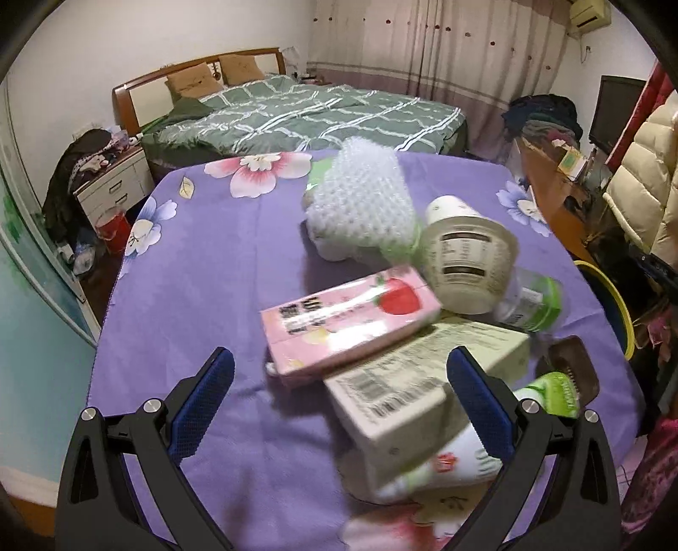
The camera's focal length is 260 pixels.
Prompt: Please report the distance between the lens and pixel (221,359). Use a full sentence.
Response: Seen from the camera, pixel (221,359) lies at a depth of 0.098 metres.

Prompt: Please report the distance between the lens and pixel (395,70). Use a full sentence.
Response: Seen from the camera, pixel (395,70) lies at a depth of 2.274 metres.

Prompt: Please report the distance between the lens and pixel (236,81). Use a full sentence.
Response: Seen from the camera, pixel (236,81) lies at a depth of 1.763 metres.

Prompt: Please report the distance between the lens and pixel (321,240). Use a full sentence.
Response: Seen from the camera, pixel (321,240) lies at a depth of 0.202 metres.

Prompt: Please report the distance between the lens and pixel (426,107). Use a full sentence.
Response: Seen from the camera, pixel (426,107) lies at a depth of 1.546 metres.

Prompt: Please report the distance between the lens and pixel (130,377). Use a full sentence.
Response: Seen from the camera, pixel (130,377) lies at a depth of 0.164 metres.

Prompt: Tell me the distance between pixel (395,70) and pixel (221,359). Use a full sentence.
Response: Going straight from pixel (395,70) to pixel (221,359) covers 3.389 metres.

